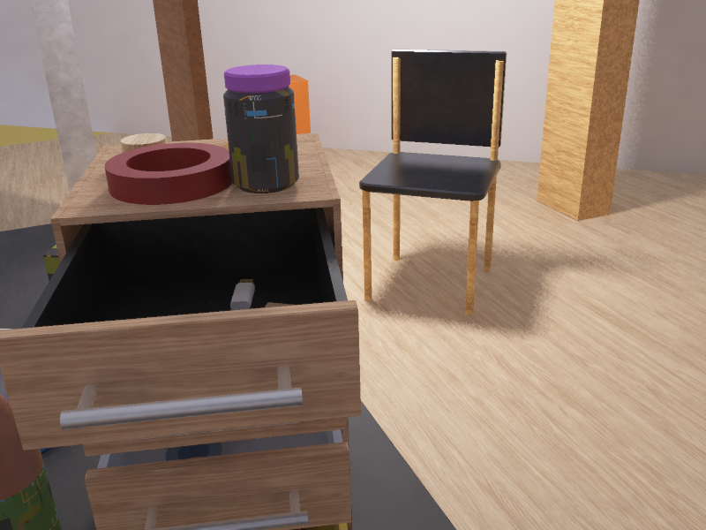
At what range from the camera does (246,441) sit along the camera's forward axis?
2.440ft

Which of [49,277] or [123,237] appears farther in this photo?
[49,277]

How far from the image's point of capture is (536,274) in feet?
9.09

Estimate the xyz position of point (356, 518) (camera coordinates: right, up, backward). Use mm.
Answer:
(4, -283, -777)

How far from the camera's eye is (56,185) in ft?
12.99

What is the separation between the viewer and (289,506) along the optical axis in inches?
24.42

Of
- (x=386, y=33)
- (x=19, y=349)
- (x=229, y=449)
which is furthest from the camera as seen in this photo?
(x=386, y=33)

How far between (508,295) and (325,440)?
197.0cm

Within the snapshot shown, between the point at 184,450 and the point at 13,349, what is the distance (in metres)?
0.32

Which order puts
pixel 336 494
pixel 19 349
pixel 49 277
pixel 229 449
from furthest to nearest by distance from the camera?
1. pixel 49 277
2. pixel 229 449
3. pixel 336 494
4. pixel 19 349

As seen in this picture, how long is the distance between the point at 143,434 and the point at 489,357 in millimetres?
1873

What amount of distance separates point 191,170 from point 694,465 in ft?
5.36

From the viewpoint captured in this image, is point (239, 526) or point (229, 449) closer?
point (239, 526)

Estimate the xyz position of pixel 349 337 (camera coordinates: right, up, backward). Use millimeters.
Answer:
(-3, -47, -450)

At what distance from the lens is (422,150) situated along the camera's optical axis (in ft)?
14.20

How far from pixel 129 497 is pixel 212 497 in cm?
6.9

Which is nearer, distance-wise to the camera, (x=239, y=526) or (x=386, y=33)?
(x=239, y=526)

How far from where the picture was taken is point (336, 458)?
604 mm

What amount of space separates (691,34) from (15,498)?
12.681ft

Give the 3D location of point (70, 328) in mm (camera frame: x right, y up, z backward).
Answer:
(-174, -39, -428)

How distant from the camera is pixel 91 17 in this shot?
4728 millimetres

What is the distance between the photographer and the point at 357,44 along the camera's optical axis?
4.19 metres

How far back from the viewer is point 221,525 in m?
0.58
